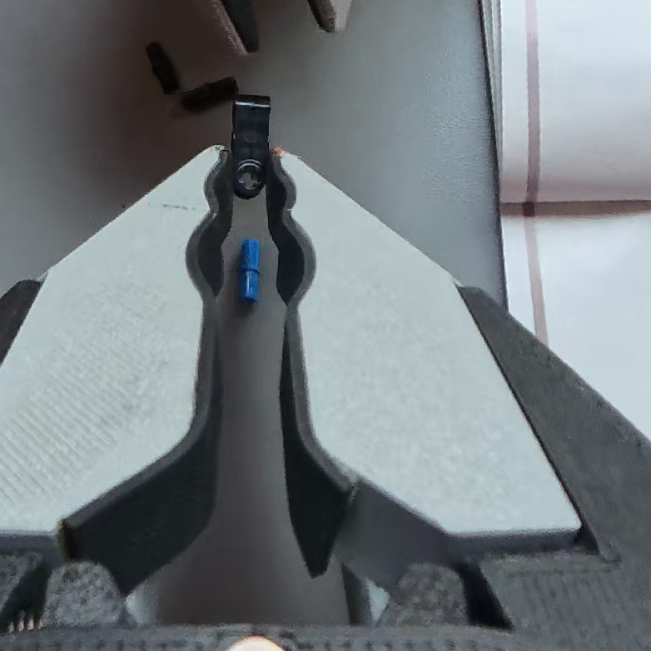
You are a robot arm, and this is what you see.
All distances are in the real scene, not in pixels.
Point (117, 71) and point (63, 149) are 0.03 metres apart.
The distance from the camera to point (117, 71) is 0.19 metres.
The actual distance between point (387, 173) and point (180, 541) is close to 0.11 metres.
Point (180, 541) sits 0.08 metres from the camera.
The distance between the lens and point (63, 149) is 0.19 metres.
Point (387, 173) appears at a camera distance of 0.16 metres.
